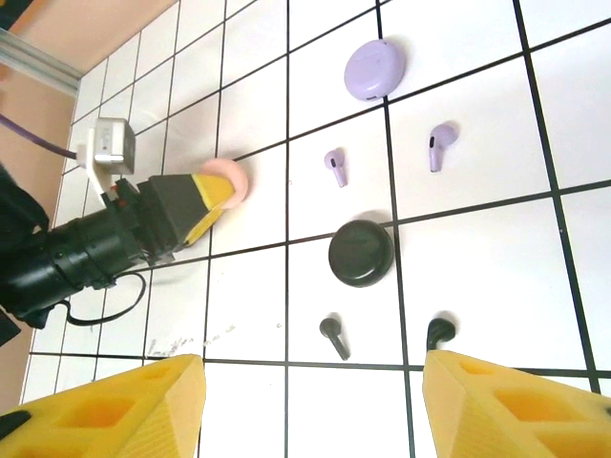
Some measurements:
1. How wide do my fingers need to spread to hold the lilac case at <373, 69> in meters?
0.050m.
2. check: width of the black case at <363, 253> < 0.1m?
Yes.
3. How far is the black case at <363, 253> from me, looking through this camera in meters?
0.265m.
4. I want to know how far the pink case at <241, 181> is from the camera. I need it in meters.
0.358m.
